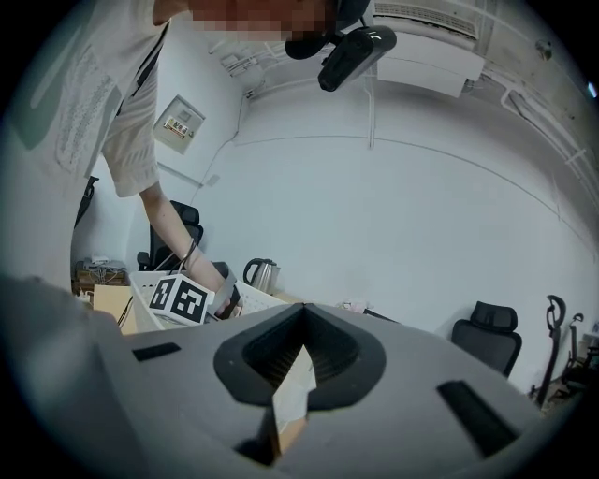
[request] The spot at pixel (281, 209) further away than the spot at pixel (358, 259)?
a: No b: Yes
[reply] b
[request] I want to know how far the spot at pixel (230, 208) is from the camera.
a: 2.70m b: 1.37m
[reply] b
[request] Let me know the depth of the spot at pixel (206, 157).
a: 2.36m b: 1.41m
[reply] b
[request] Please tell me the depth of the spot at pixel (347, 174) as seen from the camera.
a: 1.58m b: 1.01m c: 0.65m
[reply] b
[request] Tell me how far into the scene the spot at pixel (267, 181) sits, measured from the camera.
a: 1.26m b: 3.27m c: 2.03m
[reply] a
